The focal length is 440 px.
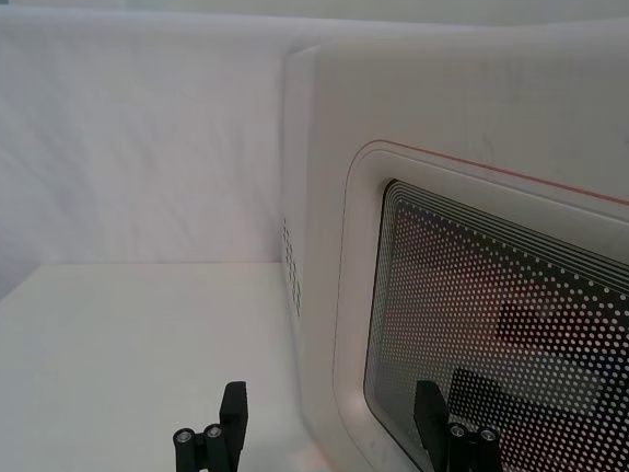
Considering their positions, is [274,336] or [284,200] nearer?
[274,336]

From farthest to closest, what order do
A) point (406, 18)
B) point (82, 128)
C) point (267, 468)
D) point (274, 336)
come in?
point (406, 18), point (82, 128), point (274, 336), point (267, 468)

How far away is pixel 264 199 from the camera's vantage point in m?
0.55

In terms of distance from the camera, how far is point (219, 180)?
531 mm

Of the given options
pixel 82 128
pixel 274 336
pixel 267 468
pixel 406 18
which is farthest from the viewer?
pixel 406 18

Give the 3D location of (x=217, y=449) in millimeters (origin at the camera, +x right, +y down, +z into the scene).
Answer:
(-34, 75, 150)

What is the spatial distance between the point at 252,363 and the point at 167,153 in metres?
0.27

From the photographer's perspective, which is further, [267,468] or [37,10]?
[37,10]

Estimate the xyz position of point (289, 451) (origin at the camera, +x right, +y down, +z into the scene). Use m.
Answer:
(-0.018, 0.153, 0.302)

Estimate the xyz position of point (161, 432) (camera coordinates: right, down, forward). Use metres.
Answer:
(-0.112, 0.144, 0.311)

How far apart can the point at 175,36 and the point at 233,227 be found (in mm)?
227

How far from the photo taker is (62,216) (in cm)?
52.2

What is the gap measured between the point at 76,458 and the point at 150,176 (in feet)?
1.06

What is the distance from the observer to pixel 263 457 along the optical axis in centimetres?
29.6

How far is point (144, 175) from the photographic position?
0.52m

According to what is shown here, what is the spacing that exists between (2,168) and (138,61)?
20.2 centimetres

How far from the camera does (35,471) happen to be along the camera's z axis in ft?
0.90

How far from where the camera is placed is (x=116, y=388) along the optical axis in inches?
13.63

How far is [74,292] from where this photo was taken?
474mm

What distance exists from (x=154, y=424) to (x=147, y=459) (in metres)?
0.03

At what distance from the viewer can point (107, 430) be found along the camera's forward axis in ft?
1.01

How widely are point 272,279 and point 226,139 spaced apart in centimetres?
17.7
